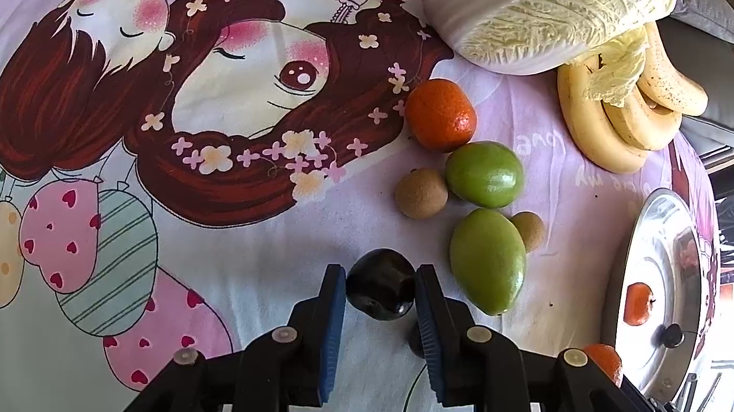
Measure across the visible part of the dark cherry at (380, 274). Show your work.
Physical span ≈ 2.9 cm
Edges: (379, 320), (381, 248)
Span in pixels = √((381 − 379)² + (320 − 248)²) = 72 px
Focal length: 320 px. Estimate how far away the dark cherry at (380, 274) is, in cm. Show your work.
Depth = focal length × physical span ÷ span in pixels = 320 × 2.9 ÷ 72 = 12.9 cm
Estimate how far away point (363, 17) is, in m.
0.189
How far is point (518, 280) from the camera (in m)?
0.143
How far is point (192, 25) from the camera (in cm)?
14.9
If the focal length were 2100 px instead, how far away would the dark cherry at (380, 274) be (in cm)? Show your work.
Depth = focal length × physical span ÷ span in pixels = 2100 × 2.9 ÷ 72 = 84.6 cm
